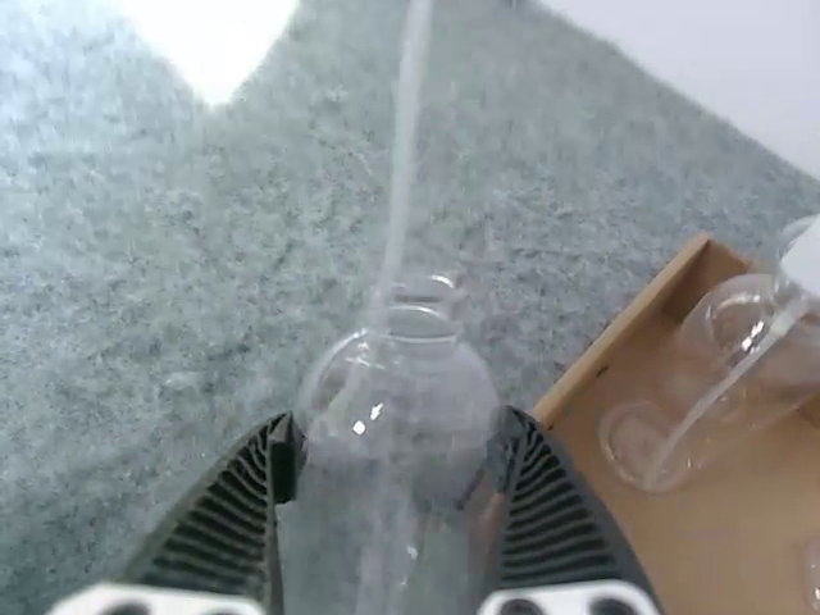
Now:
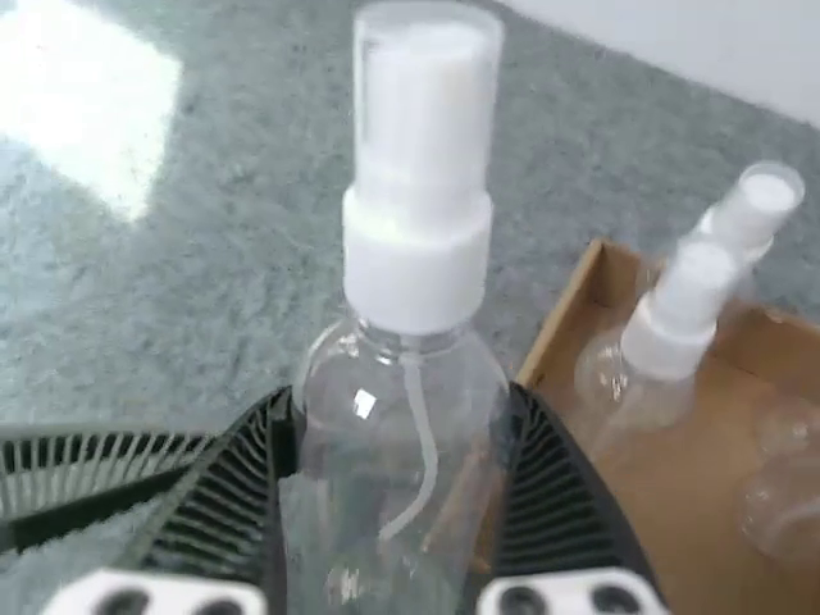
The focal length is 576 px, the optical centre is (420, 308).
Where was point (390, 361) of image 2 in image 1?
moved
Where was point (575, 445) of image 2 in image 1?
on the gripper
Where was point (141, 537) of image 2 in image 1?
on the gripper
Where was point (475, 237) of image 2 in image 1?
moved
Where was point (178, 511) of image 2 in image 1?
on the gripper
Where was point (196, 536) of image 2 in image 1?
on the gripper
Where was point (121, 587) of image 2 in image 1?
on the gripper
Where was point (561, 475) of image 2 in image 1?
on the gripper
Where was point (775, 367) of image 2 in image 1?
out of view
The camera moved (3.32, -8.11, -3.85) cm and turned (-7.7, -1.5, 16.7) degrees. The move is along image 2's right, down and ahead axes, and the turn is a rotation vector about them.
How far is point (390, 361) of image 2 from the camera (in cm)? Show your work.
Match in image 1: it moved, so can't triangulate
Depth ~ 10.7 cm
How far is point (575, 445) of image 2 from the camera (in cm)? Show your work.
Match in image 1: it moves with the camera, so can't triangulate
Depth ~ 11.2 cm
